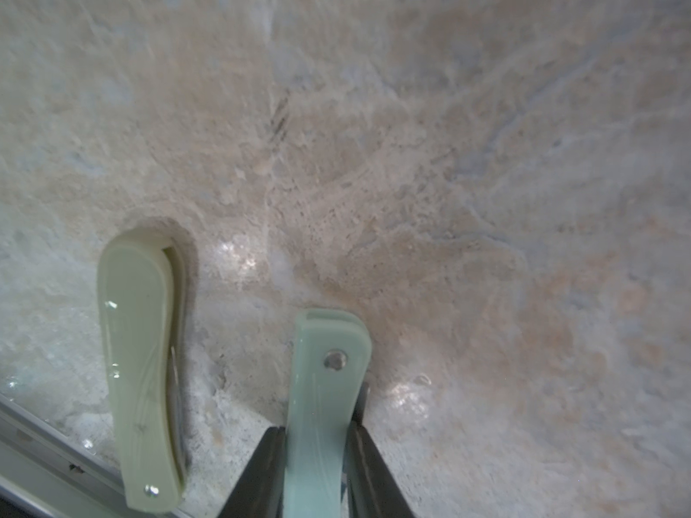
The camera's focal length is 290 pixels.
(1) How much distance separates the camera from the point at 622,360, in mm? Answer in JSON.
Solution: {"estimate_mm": 86}
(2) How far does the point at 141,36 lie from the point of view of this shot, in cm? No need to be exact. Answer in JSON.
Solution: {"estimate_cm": 6}
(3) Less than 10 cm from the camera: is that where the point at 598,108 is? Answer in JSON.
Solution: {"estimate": true}
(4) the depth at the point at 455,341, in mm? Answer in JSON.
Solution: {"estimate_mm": 84}
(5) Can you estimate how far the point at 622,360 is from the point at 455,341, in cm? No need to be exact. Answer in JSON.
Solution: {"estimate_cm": 5}
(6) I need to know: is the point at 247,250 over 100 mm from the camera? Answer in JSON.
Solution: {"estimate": false}
